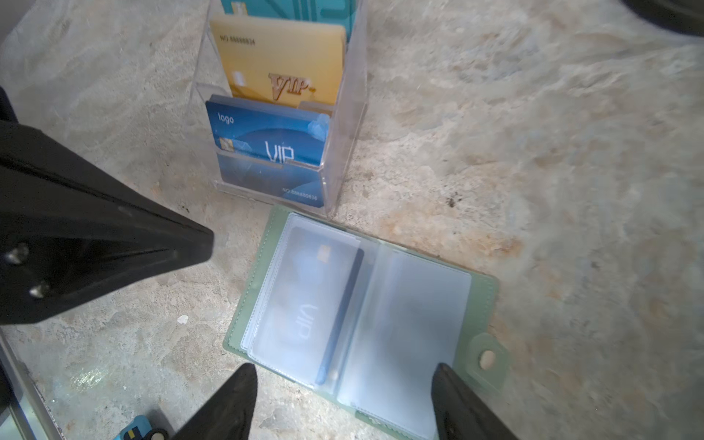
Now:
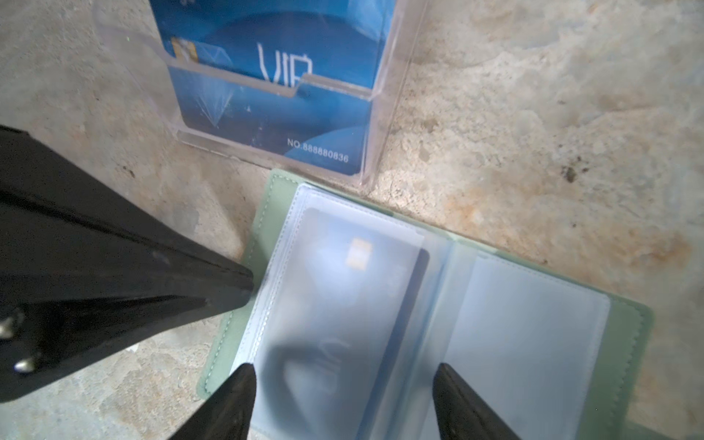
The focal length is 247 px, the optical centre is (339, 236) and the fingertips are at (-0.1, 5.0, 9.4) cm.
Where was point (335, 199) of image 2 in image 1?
[310, 221]
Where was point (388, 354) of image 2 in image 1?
[340, 312]
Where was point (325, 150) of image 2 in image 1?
[304, 193]
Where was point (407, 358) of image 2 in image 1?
[353, 314]
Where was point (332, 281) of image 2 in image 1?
[308, 269]
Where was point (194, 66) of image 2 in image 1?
[230, 152]
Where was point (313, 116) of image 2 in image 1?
[295, 176]
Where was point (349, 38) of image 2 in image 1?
[310, 140]
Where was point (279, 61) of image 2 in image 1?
[276, 149]
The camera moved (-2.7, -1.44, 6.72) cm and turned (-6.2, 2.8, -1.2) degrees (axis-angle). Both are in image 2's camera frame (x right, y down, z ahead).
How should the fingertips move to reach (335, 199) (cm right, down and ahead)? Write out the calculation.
Same point in image 1: (310, 221)
Lens distortion: small
With the camera's turn undone = (310, 221) rotated by (6.2, -2.8, 1.2) degrees = (298, 193)
Disparity in x = 298 - 335 = -37 px
Pixels from centre = 298 - 339 = -41 px
Depth = (focal length * move right - pixels from centre * move ahead) / disparity = (247 * (-2.7) - (-41) * 6.72) / (-37) = (-666.9 - (-275.52)) / (-37) = -391.38 / (-37) = 10.6 cm
Right of the camera = (x - centre x) * depth / focal length = (335 - 339) * 10.6 / 247 = -0.2 cm
Down from the camera = (y - centre y) * depth / focal length = (199 - 236) * 10.6 / 247 = -1.6 cm
From the fingertips = (right, down, depth) - fingertips = (-0.2, -1.6, 10.6) - (-0.1, 5.0, 9.4) = (-0.1, -6.6, 1.2) cm
Between the fingers? no
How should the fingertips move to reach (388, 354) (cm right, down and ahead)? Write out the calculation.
Same point in image 1: (340, 312)
Lens distortion: small
With the camera's turn undone = (340, 312) rotated by (6.2, -2.8, 1.2) degrees = (327, 284)
Disparity in y = 284 - 354 = -70 px
Pixels from centre = 284 - 236 = 48 px
Depth = (focal length * move down - pixels from centre * move ahead) / disparity = (247 * (-1.44) - 48 * 6.72) / (-70) = (-355.68 - 322.56) / (-70) = -678.24 / (-70) = 9.7 cm
Right of the camera ~ 1.9 cm
Down from the camera ~ 4.3 cm
From the fingertips = (right, down, depth) - fingertips = (1.9, 4.3, 9.7) - (-0.1, 5.0, 9.4) = (2.0, -0.7, 0.3) cm
Between the fingers? maybe
